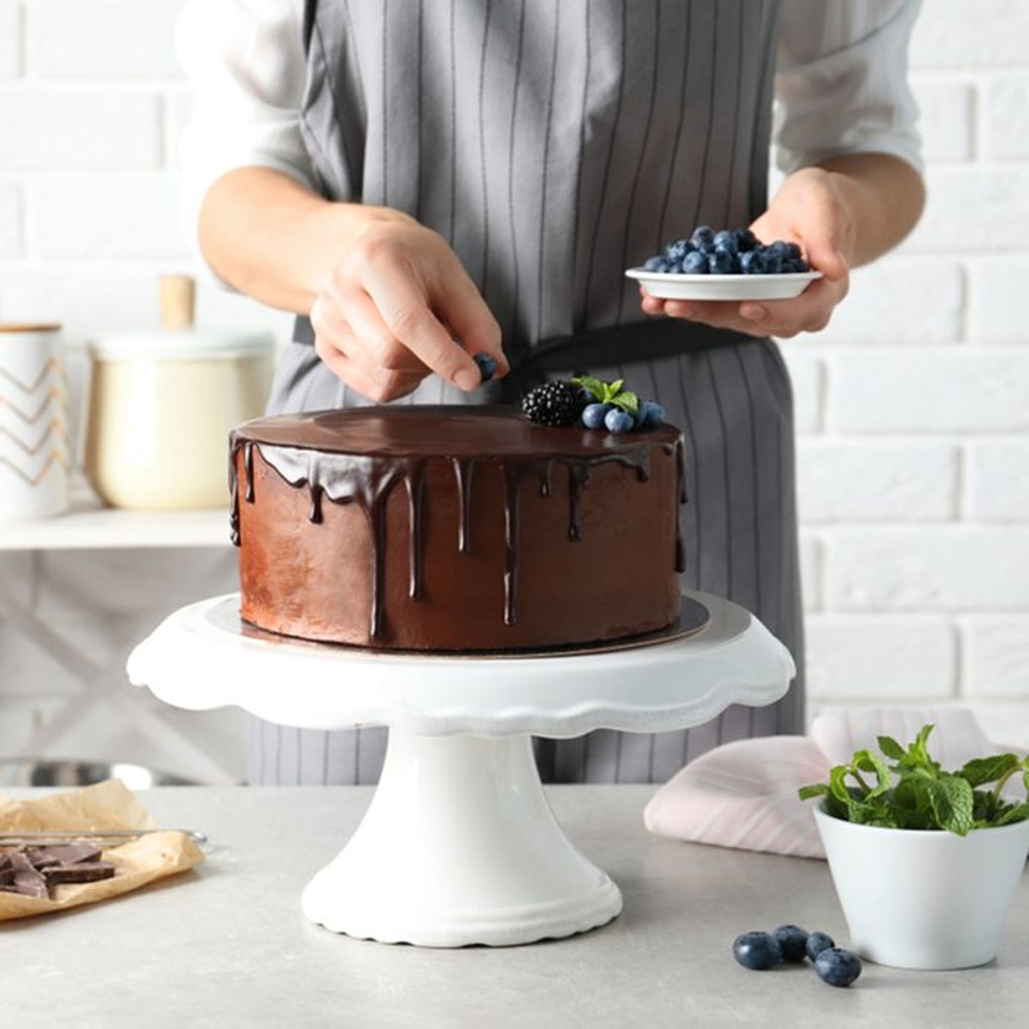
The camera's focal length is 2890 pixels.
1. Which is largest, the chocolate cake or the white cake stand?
The white cake stand
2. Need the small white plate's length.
Around 0.10 metres
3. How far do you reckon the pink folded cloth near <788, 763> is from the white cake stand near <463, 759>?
Around 0.22 metres
